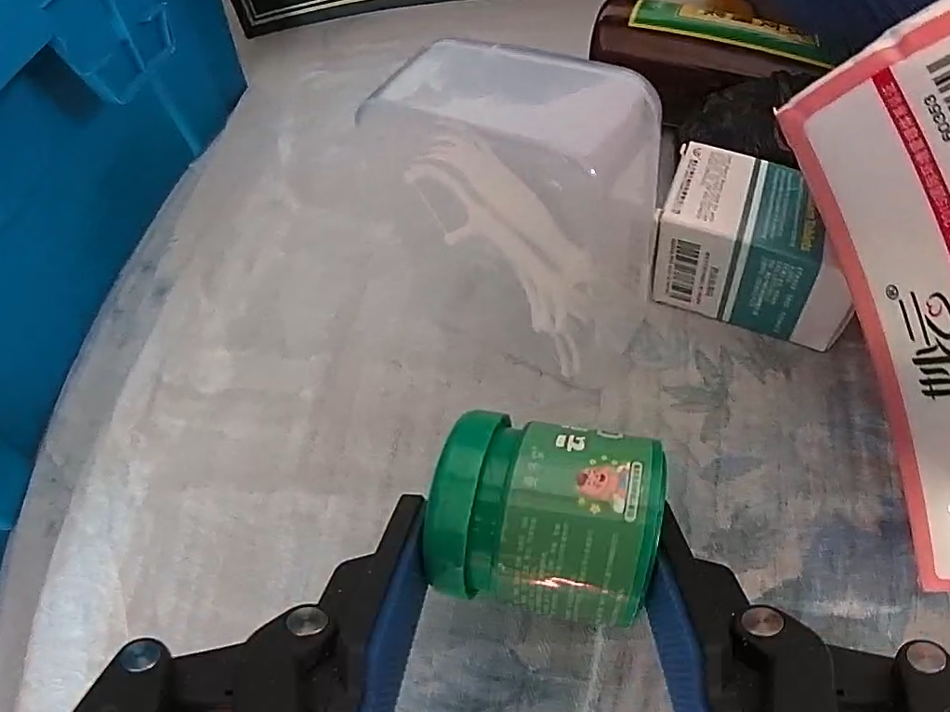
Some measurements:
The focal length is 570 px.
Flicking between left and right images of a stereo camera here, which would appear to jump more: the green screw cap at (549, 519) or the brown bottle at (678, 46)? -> The green screw cap.
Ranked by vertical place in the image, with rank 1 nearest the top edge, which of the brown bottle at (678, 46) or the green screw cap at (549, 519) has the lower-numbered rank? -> The brown bottle.
